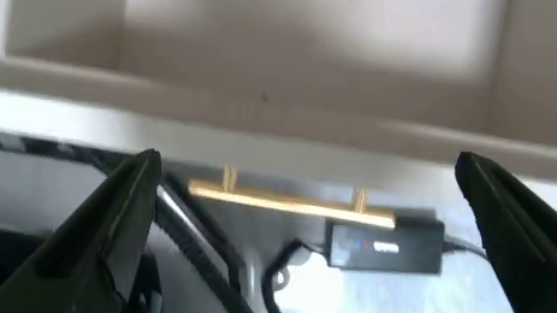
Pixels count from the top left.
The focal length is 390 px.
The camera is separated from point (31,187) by 48.4 centimeters.
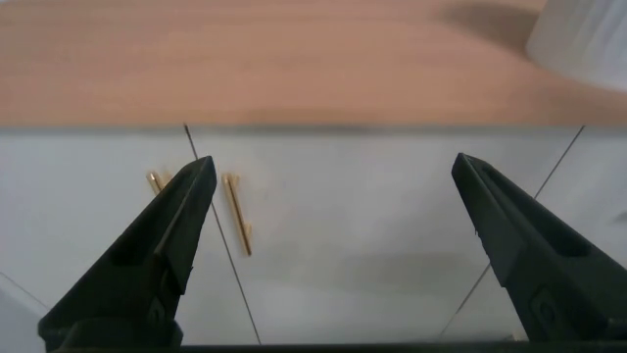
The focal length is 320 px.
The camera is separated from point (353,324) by 73.0 centimeters.
